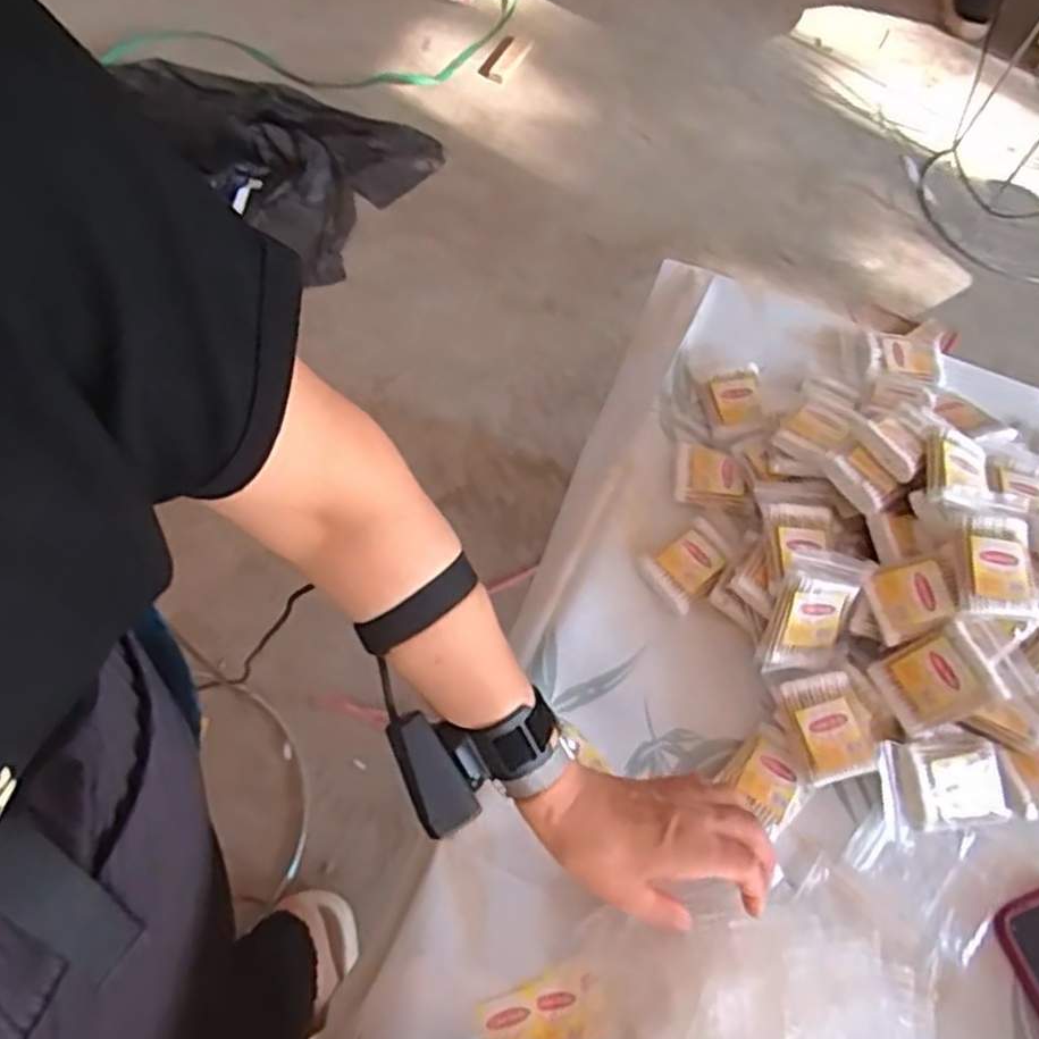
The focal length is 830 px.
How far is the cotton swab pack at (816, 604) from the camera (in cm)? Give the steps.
Opposite edges: (836, 553), (784, 670)
Actual size ≈ 9.4 cm
Size in pixels = √((836 − 784)² + (670 − 553)²) = 128 px
Distance = focal length × actual size ÷ size in pixels = 830 × 9.4 ÷ 128 = 61.0 cm
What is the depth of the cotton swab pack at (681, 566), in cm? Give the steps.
Opposite edges: (657, 593), (723, 536)
Actual size ≈ 7.1 cm
Size in pixels = √((723 − 657)² + (593 − 536)²) = 87 px
Distance = focal length × actual size ÷ size in pixels = 830 × 7.1 ÷ 87 = 67.7 cm
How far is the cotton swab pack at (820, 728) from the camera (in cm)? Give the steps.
Opposite edges: (815, 674), (844, 781)
Actual size ≈ 8.0 cm
Size in pixels = √((844 − 815)² + (781 − 674)²) = 111 px
Distance = focal length × actual size ÷ size in pixels = 830 × 8.0 ÷ 111 = 59.8 cm
